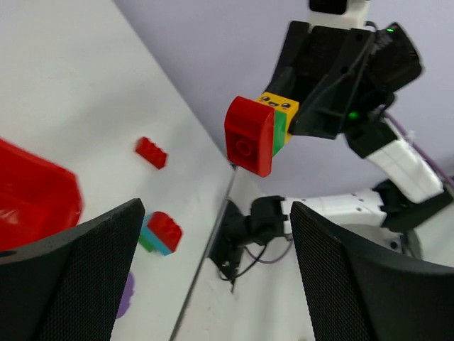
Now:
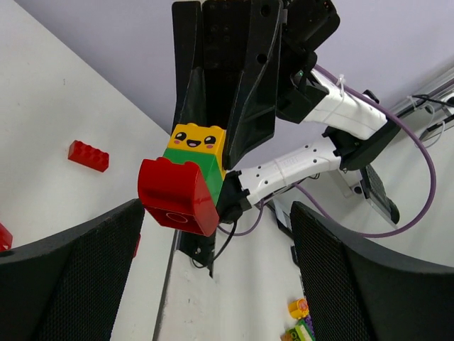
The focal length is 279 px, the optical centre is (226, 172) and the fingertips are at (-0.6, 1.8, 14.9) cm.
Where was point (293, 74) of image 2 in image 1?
[371, 111]
